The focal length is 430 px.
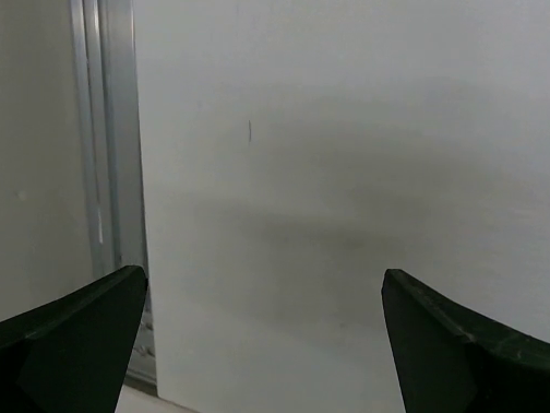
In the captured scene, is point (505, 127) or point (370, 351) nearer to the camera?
point (505, 127)

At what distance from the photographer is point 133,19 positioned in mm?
268

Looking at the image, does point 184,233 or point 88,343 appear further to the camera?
point 184,233

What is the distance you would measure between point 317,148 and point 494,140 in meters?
0.095

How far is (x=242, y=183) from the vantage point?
0.917ft

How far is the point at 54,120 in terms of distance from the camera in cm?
33.3

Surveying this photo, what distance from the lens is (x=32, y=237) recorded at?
344mm

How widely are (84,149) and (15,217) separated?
74 mm

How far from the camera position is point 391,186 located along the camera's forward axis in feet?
0.808

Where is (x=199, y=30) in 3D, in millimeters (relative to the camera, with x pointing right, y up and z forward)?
(-44, 103, 256)

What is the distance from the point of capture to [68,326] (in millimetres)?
97

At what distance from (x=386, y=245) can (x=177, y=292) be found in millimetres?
166

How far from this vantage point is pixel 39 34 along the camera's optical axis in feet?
1.004

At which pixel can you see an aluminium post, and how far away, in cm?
(110,127), 32.9 cm

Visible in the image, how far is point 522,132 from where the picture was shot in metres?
0.214

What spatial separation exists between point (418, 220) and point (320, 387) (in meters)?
0.151

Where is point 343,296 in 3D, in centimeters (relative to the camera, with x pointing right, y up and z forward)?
(4.5, -6.0, 28.1)

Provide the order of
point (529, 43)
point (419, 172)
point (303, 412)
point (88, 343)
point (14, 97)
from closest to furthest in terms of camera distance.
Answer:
point (88, 343) < point (529, 43) < point (419, 172) < point (14, 97) < point (303, 412)
